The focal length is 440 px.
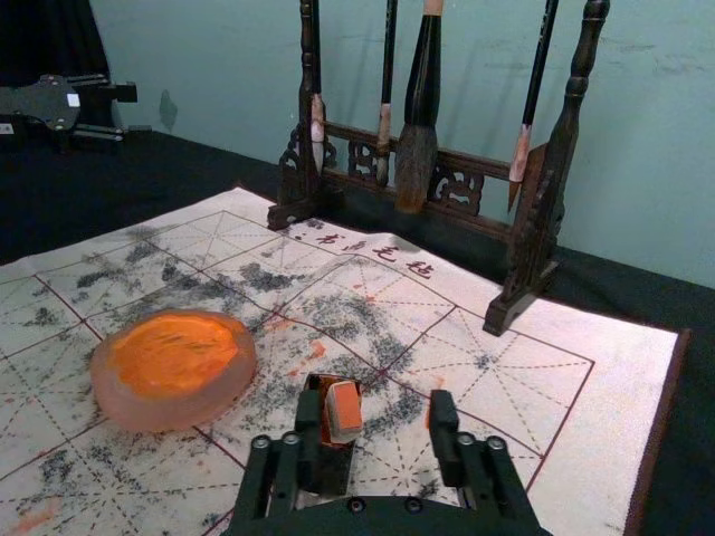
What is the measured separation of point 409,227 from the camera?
0.457 metres

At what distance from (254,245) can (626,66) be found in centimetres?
35.4

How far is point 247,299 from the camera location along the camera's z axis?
1.136 ft

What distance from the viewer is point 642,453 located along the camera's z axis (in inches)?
8.87

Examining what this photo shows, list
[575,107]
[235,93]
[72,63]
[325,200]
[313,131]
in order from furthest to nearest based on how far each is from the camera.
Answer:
[72,63] → [235,93] → [325,200] → [313,131] → [575,107]

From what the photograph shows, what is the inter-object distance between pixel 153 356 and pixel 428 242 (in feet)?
0.861

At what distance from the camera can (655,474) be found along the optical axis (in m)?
0.216

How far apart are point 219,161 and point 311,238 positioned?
310mm

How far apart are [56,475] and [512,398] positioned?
0.243 metres

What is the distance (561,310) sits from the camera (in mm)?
333

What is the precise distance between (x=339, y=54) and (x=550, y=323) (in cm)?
39.3

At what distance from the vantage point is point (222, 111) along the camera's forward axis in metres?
0.700

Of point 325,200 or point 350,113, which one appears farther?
point 350,113

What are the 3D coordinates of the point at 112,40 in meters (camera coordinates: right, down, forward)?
(-0.463, -0.435, 0.832)

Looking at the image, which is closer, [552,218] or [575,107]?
[575,107]

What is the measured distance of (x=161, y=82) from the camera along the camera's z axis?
2.558 feet

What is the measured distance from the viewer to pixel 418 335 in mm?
306

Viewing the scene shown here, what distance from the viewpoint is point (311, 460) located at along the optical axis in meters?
0.127

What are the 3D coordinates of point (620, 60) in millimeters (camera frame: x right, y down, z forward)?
(215, -168, 351)

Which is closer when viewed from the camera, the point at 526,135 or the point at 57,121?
the point at 526,135

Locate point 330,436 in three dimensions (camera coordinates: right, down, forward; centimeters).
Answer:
(-1.0, 6.9, 18.0)

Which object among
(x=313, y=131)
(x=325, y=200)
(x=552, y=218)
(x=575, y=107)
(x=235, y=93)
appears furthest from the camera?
(x=235, y=93)

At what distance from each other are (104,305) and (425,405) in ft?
0.833
